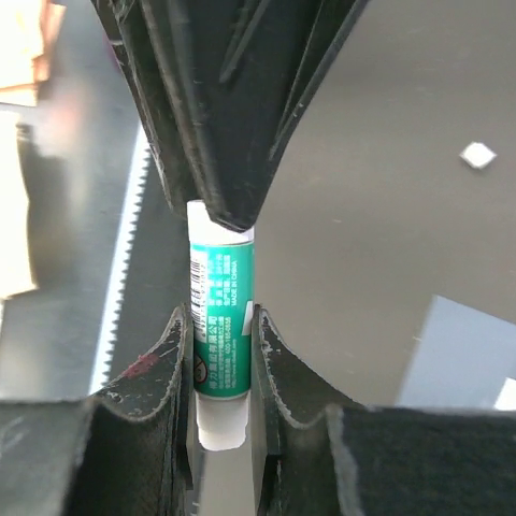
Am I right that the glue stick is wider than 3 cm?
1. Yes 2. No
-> 2
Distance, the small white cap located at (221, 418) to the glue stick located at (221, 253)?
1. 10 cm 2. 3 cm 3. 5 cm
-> 3
